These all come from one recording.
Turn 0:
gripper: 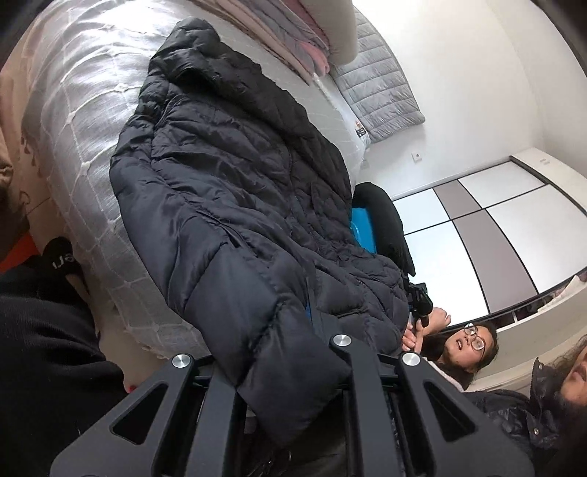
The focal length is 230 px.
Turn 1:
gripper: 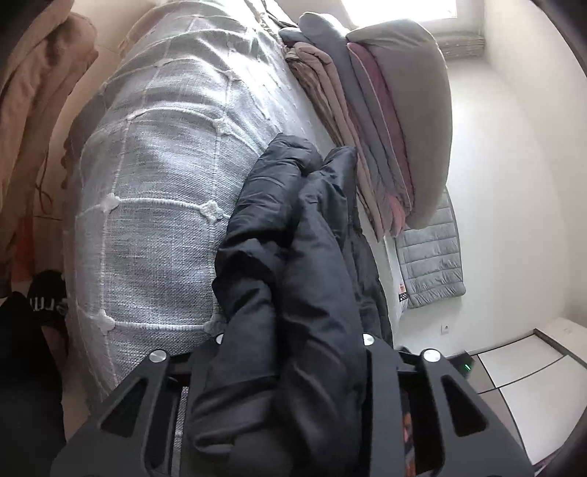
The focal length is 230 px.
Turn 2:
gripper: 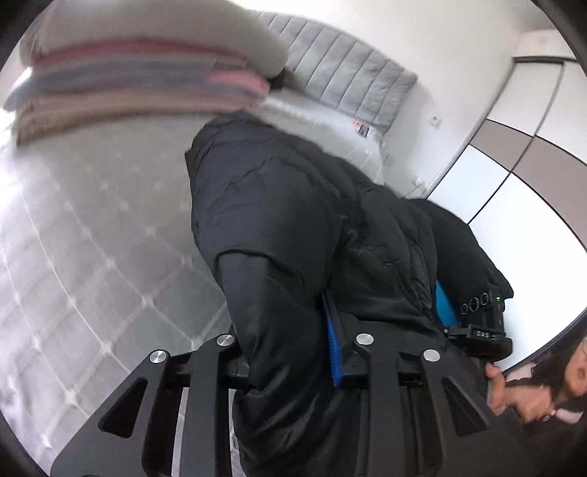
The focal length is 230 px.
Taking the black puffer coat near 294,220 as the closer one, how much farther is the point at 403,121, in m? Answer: About 1.42 m
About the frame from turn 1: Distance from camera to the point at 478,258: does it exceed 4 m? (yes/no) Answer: No
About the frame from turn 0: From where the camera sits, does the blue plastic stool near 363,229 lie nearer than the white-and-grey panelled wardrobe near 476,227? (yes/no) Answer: Yes
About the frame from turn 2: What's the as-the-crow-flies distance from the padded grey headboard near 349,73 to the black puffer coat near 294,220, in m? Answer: About 1.78 m
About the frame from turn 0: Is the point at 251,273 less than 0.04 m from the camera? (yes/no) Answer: No
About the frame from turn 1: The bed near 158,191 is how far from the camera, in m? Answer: About 0.11 m
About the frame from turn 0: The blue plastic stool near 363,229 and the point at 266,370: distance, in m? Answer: About 0.82 m
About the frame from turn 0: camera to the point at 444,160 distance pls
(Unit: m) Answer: About 1.86 m
